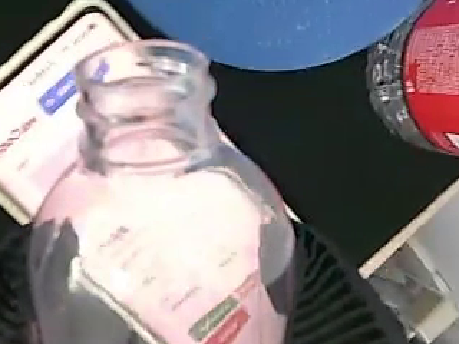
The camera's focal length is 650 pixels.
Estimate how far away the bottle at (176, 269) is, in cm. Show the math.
Physical size ≈ 4.5 cm
Endpoints: (29, 269), (291, 269)
Size in the image = 291 - 29 = 262 px
Distance from the camera = focal length * physical size / size in the image = 650 * 4.5 / 262 = 11.2 cm
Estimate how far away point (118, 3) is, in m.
0.237
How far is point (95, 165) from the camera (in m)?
0.106
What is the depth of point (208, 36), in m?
0.234
